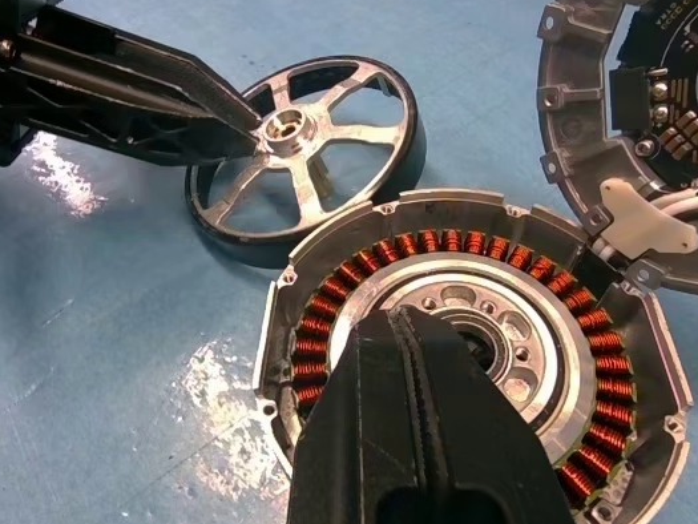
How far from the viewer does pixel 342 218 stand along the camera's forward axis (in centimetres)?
14.3

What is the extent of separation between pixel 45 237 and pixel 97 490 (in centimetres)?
9.9

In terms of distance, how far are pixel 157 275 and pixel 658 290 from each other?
0.533 feet

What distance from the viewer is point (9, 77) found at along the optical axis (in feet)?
0.45

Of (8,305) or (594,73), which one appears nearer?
(594,73)

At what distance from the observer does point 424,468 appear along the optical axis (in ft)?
0.20

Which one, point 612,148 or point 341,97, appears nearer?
point 612,148

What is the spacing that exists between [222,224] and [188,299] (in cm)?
2.8

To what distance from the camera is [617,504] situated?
0.343ft

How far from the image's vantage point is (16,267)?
0.597 ft

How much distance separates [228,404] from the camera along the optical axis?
149mm

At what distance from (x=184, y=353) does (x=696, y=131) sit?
0.475ft

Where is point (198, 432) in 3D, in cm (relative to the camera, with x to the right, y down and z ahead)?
(-4.2, 4.7, 14.4)

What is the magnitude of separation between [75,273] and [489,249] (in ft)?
0.45

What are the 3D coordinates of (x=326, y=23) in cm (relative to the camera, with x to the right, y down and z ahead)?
(-1.2, -12.2, 27.0)

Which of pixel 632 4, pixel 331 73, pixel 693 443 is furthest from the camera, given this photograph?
pixel 331 73

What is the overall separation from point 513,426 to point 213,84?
0.15m

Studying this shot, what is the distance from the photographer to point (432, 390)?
0.07 m

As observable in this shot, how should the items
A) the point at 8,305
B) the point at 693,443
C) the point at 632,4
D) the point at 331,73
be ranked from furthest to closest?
1. the point at 331,73
2. the point at 8,305
3. the point at 693,443
4. the point at 632,4

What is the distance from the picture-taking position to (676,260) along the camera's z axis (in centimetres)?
12.3

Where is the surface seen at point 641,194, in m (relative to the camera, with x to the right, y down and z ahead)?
(0.069, -0.016, 0.127)

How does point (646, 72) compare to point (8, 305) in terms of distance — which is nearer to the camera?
point (646, 72)

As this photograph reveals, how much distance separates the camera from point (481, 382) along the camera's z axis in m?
0.07
